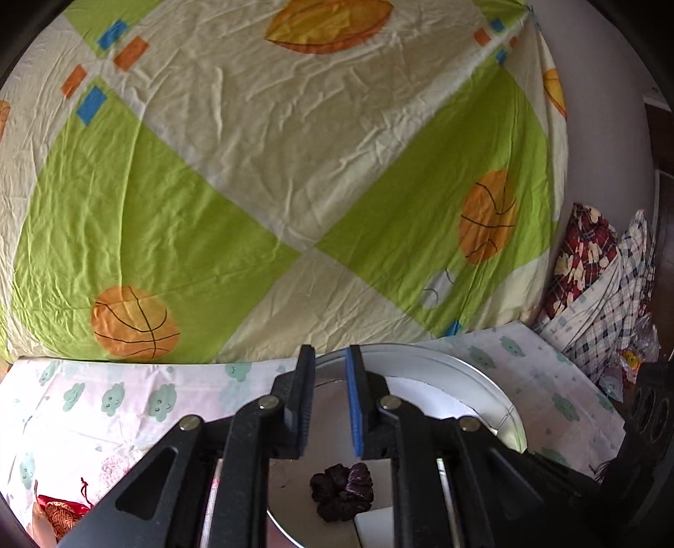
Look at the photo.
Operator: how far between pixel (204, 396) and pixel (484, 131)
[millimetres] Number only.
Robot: 555
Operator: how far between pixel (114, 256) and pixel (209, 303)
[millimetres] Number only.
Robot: 138
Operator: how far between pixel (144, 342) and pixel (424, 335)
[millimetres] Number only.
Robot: 452
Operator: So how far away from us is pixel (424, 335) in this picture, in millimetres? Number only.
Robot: 427
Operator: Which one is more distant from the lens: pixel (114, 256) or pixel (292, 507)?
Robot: pixel (114, 256)
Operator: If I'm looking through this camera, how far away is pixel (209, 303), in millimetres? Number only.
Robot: 296
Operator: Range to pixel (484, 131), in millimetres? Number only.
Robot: 284
